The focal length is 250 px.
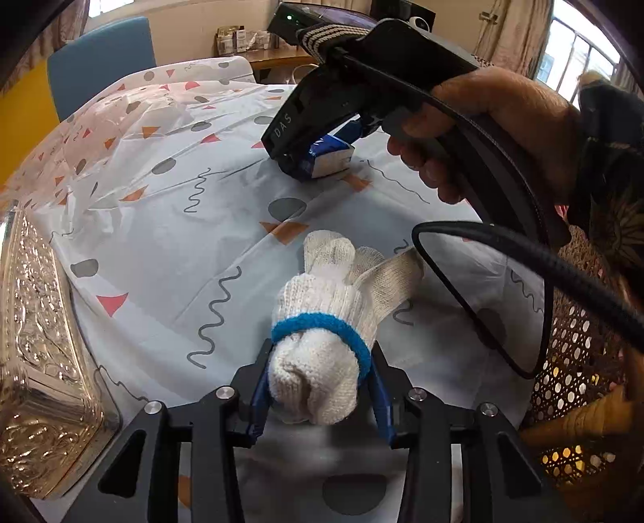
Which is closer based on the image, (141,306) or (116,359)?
(116,359)

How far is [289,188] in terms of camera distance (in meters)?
0.202

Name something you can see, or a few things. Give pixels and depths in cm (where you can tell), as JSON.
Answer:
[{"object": "tablecloth", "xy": [161, 225], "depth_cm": 17.2}, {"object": "embossed box", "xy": [36, 361]}, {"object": "glove", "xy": [322, 334], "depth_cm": 9.2}]

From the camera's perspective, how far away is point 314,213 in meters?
0.186

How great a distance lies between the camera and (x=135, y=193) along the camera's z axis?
0.193 meters

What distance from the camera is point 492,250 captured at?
0.595 ft

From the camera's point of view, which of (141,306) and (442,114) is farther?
(141,306)

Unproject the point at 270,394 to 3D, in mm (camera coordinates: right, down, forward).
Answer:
(-19, 44, 89)

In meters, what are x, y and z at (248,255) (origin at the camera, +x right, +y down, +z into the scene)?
(-0.047, -0.017, 0.161)

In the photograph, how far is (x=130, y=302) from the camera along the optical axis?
0.430ft

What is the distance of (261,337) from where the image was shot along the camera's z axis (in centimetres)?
13.1

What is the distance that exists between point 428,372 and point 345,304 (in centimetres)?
6.9

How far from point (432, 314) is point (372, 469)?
9.9 centimetres

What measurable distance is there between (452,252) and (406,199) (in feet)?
0.217

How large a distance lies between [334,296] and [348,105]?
0.323 feet

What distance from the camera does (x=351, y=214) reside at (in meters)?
0.189

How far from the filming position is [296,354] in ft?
0.281

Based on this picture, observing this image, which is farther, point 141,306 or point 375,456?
point 141,306
